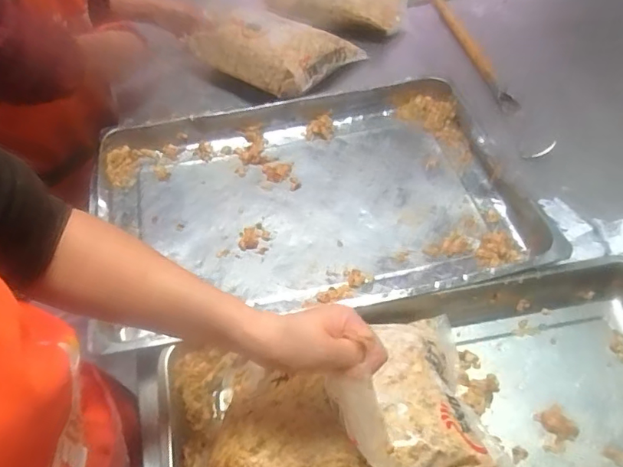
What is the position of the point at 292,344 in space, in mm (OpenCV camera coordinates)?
(-16, 86, 403)

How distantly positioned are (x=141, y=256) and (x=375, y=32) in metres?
0.796

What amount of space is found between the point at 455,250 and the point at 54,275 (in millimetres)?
506

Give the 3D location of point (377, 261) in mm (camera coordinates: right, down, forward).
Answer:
(87, 37, 699)

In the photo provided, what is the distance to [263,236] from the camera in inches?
28.97

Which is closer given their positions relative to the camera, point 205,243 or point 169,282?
point 169,282

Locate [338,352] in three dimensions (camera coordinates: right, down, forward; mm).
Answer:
(20, 92, 403)

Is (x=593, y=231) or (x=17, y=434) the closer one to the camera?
(x=17, y=434)

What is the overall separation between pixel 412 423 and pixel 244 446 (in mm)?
154

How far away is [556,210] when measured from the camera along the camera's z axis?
776mm

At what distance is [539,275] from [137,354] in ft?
1.600

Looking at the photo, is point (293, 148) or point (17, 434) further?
point (293, 148)

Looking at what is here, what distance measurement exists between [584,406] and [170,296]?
1.535 feet

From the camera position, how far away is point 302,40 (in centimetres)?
91.2

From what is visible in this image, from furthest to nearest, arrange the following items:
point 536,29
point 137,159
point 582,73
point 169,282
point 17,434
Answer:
point 536,29, point 582,73, point 137,159, point 169,282, point 17,434

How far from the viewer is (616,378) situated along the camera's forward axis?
61.0 cm

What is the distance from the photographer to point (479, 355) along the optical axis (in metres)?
0.629

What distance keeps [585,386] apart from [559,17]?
107.9 centimetres

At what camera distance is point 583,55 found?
1219 millimetres

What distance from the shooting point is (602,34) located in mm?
1234

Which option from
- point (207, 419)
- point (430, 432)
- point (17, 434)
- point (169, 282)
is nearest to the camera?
point (17, 434)

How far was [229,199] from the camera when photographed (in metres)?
0.774

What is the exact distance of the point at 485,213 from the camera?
29.34 inches
